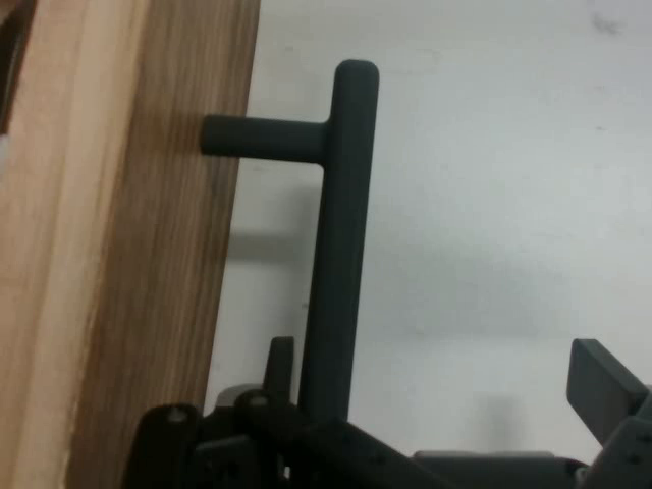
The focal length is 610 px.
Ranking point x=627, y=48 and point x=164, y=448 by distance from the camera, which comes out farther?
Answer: point x=627, y=48
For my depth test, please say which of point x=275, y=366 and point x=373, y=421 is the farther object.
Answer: point x=373, y=421
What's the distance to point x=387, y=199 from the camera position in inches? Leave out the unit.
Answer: 10.4
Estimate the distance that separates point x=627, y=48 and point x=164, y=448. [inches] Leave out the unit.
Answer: 10.1
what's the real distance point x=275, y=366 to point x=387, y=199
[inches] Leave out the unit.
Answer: 4.9
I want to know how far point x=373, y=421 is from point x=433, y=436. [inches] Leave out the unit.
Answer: 0.9
